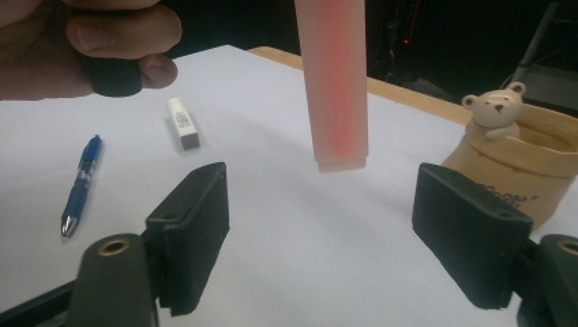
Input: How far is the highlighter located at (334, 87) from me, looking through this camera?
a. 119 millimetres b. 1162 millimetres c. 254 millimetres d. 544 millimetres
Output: a
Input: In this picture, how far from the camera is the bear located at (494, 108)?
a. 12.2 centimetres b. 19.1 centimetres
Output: b
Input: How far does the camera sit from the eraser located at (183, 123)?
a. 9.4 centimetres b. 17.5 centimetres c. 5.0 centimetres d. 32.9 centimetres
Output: d
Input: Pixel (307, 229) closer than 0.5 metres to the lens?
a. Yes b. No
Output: a
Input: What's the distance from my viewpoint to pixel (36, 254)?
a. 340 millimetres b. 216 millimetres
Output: b
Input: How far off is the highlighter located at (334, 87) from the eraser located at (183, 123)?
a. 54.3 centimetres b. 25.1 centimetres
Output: b
